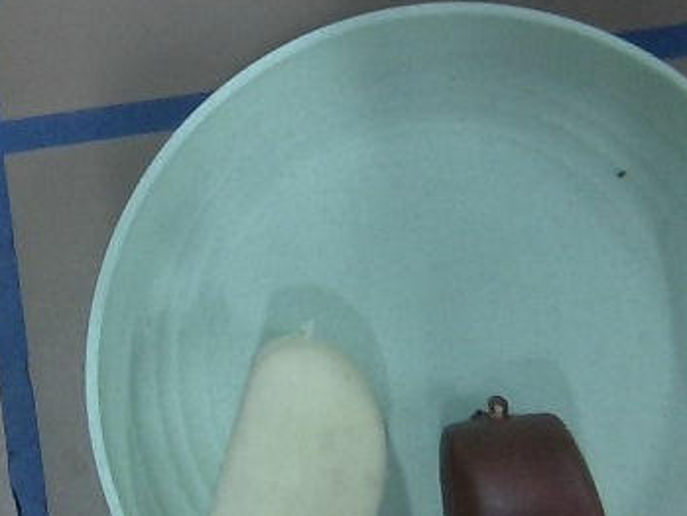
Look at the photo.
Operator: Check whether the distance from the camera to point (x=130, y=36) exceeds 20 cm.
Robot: yes
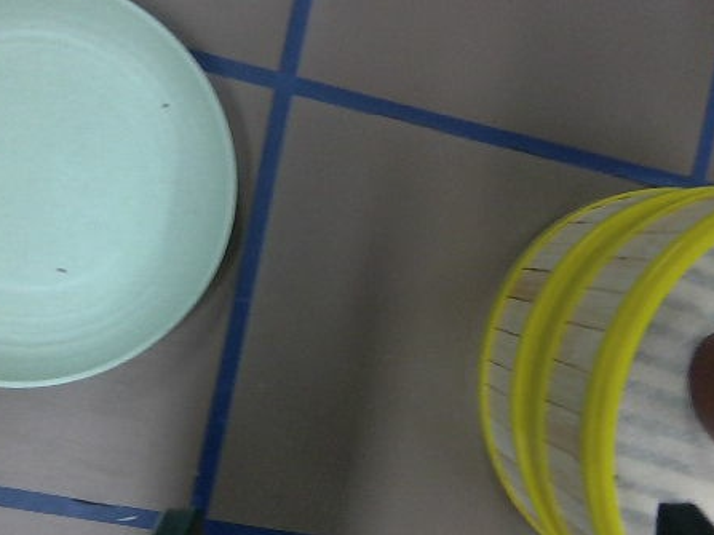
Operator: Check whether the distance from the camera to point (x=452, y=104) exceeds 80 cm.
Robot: no
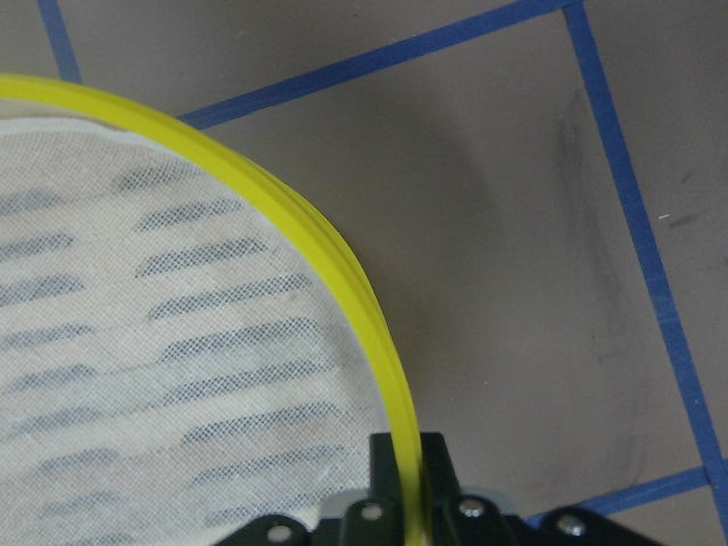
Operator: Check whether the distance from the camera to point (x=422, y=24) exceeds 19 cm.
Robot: yes
